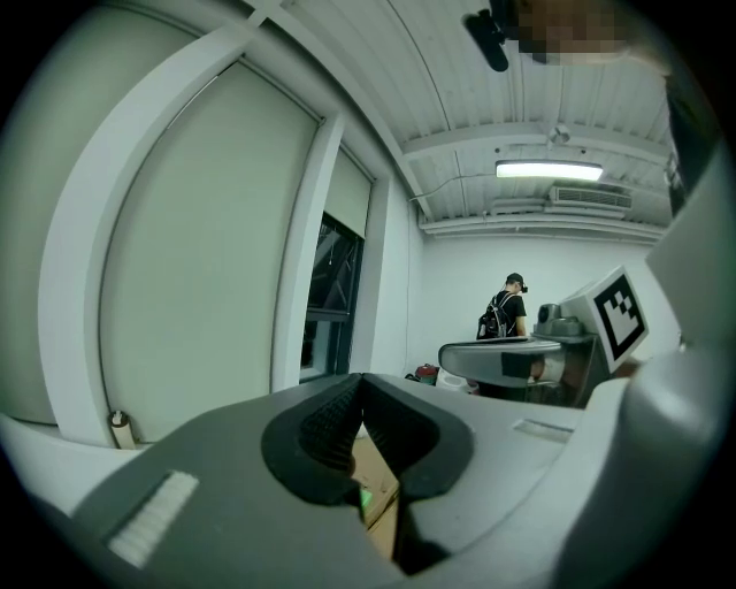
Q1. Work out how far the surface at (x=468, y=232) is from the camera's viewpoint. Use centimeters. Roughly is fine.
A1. 241 centimeters

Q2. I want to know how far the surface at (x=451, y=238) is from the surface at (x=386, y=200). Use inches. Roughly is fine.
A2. 60 inches

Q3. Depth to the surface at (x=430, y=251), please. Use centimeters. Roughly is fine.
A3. 272 centimeters

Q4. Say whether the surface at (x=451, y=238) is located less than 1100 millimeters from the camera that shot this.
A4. no

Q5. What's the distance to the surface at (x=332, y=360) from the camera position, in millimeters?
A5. 1629 millimeters

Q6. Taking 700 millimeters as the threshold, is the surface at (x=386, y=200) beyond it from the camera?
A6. yes

